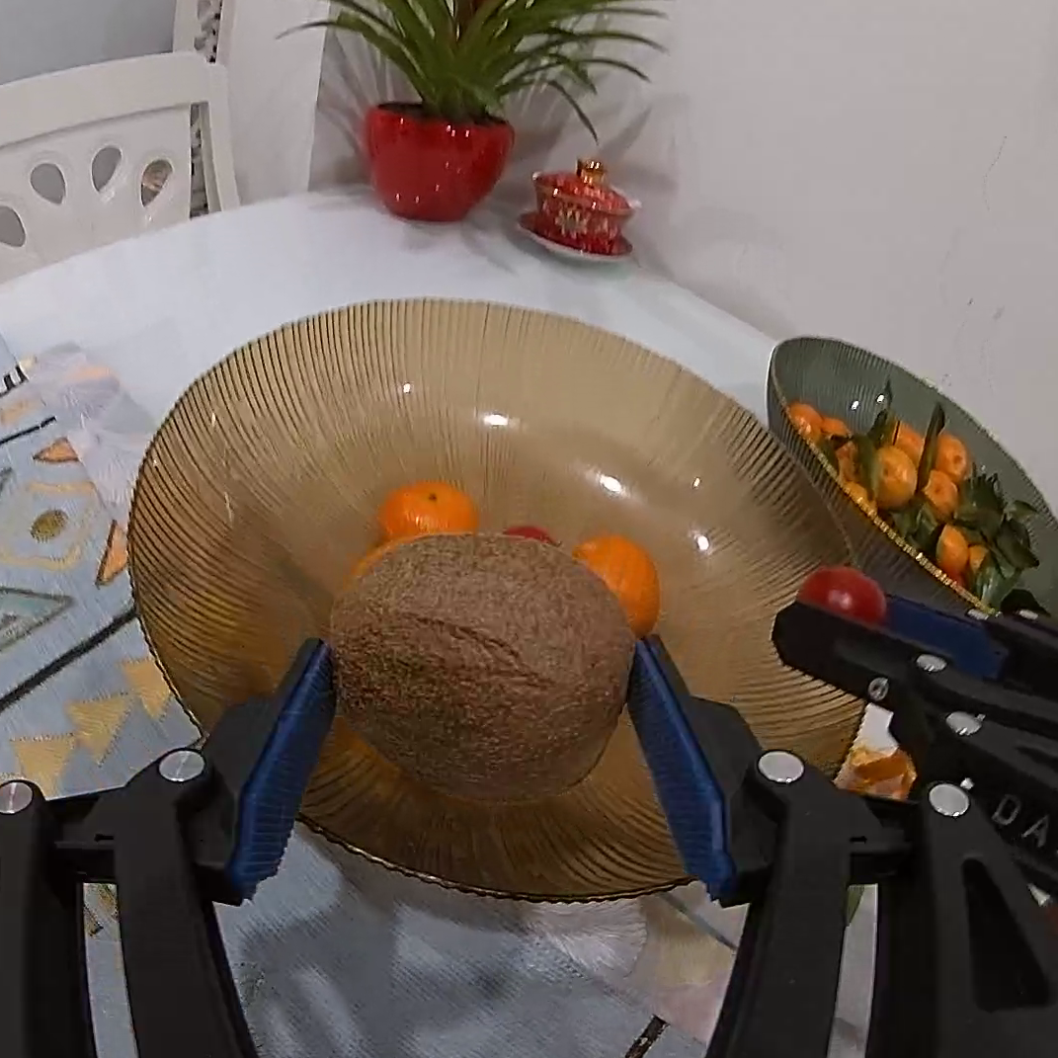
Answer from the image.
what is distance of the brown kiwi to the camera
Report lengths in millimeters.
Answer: 102 millimeters
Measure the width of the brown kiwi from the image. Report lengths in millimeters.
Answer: 60 millimeters
